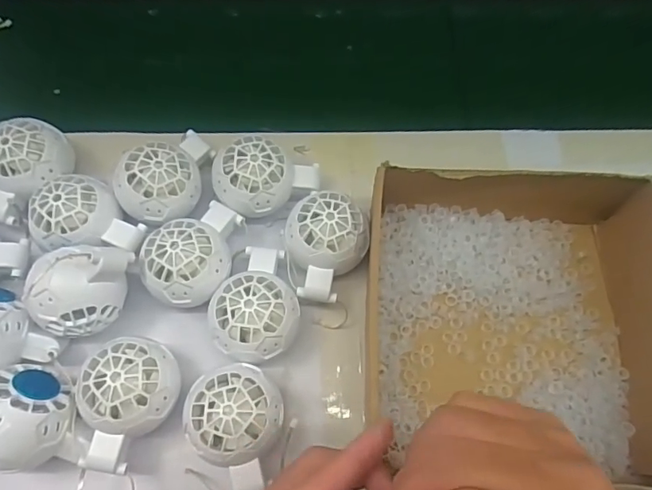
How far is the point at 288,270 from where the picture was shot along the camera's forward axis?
0.363 meters

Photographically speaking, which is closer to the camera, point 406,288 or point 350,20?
point 406,288

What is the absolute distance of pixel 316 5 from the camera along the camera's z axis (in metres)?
0.506

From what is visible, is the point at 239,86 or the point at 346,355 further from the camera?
the point at 239,86

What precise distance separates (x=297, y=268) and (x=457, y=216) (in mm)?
136

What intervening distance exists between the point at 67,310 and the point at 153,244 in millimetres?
68

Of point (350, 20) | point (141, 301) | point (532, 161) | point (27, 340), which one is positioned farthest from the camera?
point (350, 20)

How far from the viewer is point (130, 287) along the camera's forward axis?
36.1 centimetres

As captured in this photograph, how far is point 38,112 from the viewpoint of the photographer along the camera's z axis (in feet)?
1.464

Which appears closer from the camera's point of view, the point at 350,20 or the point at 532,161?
the point at 532,161

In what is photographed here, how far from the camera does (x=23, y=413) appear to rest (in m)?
0.289

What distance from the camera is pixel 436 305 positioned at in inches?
14.71

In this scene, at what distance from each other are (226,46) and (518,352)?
15.81 inches

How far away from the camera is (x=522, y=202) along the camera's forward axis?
1.279 ft

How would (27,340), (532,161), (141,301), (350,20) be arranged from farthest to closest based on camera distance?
(350,20) > (532,161) > (141,301) > (27,340)

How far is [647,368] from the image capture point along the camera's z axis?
0.339m

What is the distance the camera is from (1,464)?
11.33 inches

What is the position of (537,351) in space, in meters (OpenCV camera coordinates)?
(0.159, 0.079, 0.364)

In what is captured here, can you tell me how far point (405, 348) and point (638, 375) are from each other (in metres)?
0.164

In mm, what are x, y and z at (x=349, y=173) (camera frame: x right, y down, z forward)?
(20, -61, 420)

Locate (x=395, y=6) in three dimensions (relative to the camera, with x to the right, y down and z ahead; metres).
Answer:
(0.073, -0.250, 0.510)

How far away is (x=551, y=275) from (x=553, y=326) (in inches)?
1.58

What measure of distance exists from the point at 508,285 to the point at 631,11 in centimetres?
34.3
